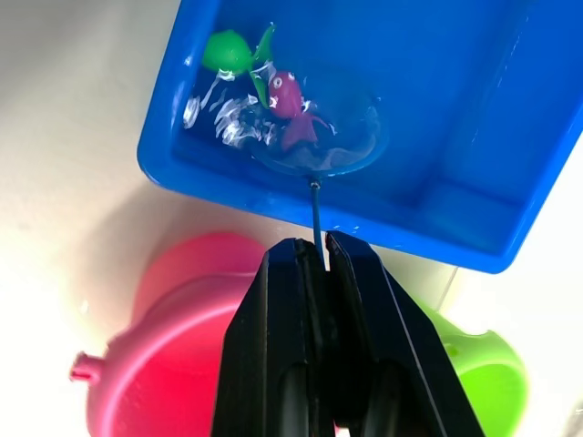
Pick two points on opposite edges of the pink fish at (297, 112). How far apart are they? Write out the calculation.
Actual size ~ 3.8 cm
Opposite edges: (284, 72), (306, 140)
Apparent size = sqrt((306 - 284)**2 + (140 - 72)**2) = 71 px
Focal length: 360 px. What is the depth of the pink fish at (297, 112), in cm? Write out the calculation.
Distance = focal length * actual size / apparent size = 360 * 3.8 / 71 = 19.3 cm
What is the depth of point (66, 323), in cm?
21.5
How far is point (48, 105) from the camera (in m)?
0.176
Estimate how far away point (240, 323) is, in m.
0.064
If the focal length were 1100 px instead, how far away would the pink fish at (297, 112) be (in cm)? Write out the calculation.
Distance = focal length * actual size / apparent size = 1100 * 3.8 / 71 = 58.9 cm
